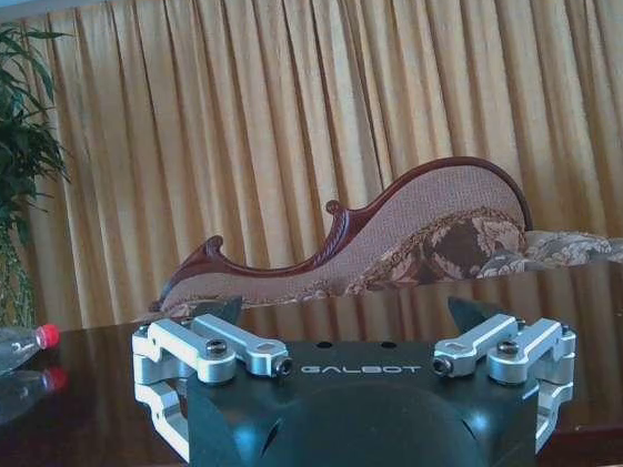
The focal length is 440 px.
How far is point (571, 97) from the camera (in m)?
2.308
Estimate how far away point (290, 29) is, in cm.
245.4
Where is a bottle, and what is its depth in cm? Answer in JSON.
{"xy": [9, 346], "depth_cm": 57.2}
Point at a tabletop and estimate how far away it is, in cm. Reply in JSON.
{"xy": [596, 333], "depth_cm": 42.2}
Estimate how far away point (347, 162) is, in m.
2.394
